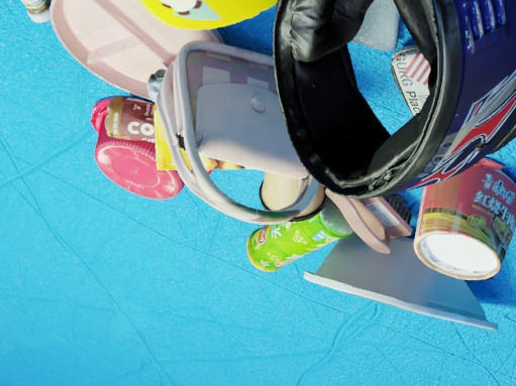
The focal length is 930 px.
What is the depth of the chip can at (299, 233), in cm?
135.3
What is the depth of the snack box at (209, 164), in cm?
118.5
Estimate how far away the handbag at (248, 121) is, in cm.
103.4
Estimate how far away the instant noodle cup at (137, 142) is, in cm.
133.6
